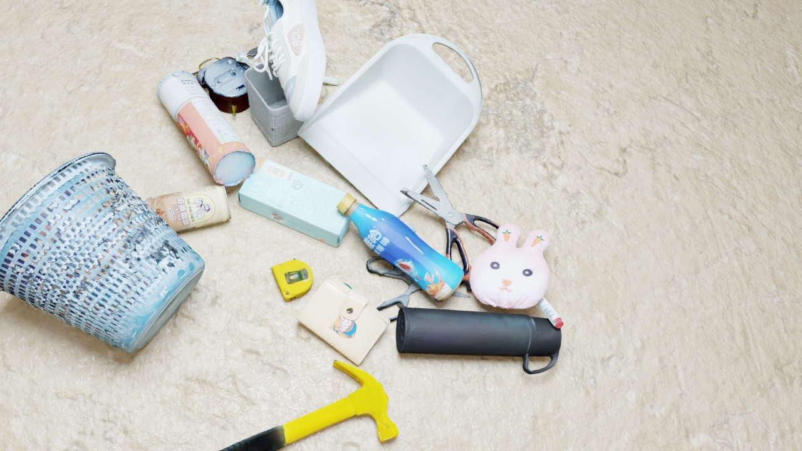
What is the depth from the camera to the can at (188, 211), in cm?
86.7
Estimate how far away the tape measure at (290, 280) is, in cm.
86.7
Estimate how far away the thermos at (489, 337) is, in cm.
85.6
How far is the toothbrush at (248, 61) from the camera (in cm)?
100.9
